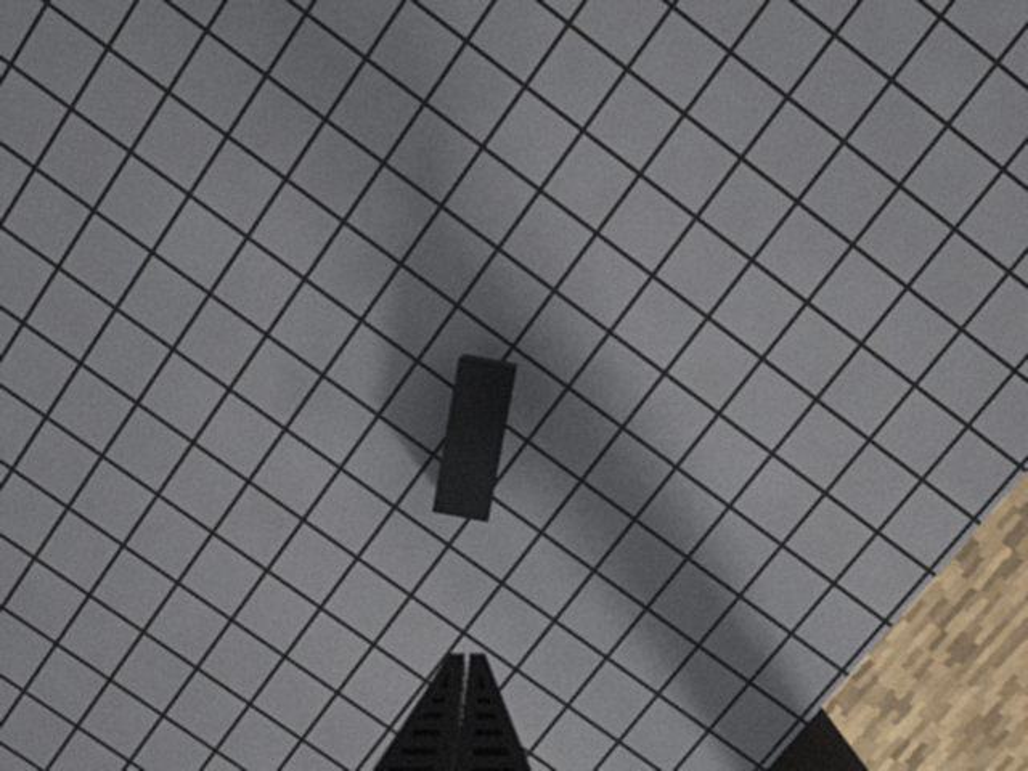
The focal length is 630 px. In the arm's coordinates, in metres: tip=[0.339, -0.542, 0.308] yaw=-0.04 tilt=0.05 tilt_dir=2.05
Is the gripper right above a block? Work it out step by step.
Block: pixel (474, 437)
Where the gripper would land: (502, 455)
Gap right in the picture ≈ -0.014 m
Gap up in the picture ≈ 0.017 m
Picture right, in the arm's axes = (cos(yaw), sin(yaw)) = (cos(-0.04), sin(-0.04)) = (0.999, -0.040)
Picture up, in the arm's axes = (-sin(yaw), cos(yaw)) = (0.040, 0.999)
Move = gap right · picture right + gap up · picture up = -0.014 · (0.999, -0.040) + 0.017 · (0.040, 0.999) = (-0.013, 0.018) m
New position = tip + move = (0.339, -0.542) + (-0.013, 0.018) = (0.326, -0.524) m
Length of the move = √((-0.013)² + 0.018²) = 0.022 m
Lined up (within 0.02 m)? 0.022 ≥ 0.02, so no
